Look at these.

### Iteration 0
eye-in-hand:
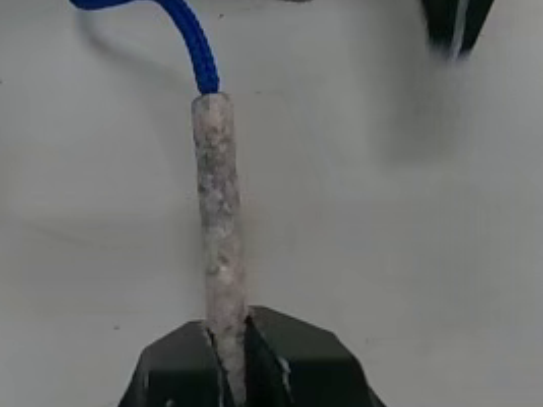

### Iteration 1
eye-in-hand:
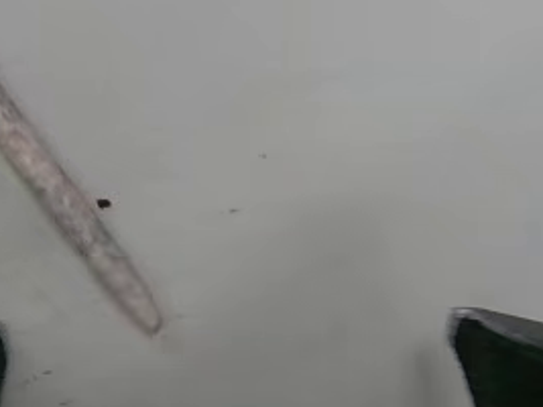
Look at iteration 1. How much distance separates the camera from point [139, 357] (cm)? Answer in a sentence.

Judging by eye, point [139, 357] is 10.4 centimetres from the camera.

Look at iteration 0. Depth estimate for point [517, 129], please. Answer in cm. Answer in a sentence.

Measured from the camera, point [517, 129] is 13.7 centimetres away.

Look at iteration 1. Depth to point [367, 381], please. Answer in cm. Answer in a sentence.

The distance from the camera to point [367, 381] is 11.4 centimetres.

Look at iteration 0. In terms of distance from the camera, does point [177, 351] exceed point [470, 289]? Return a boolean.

false

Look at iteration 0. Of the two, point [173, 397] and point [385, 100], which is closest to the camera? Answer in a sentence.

Of point [173, 397] and point [385, 100], the lower depth value goes to point [173, 397].

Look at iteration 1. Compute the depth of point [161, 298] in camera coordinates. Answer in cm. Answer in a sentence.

From the lens, point [161, 298] is about 10.8 centimetres away.

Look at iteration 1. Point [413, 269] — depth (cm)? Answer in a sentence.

From where the picture was taken, point [413, 269] is about 12.4 centimetres away.

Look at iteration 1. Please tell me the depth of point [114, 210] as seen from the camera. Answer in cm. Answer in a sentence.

The camera is separated from point [114, 210] by 10.9 centimetres.

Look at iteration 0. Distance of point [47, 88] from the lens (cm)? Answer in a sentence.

Measured from the camera, point [47, 88] is 12.9 centimetres away.

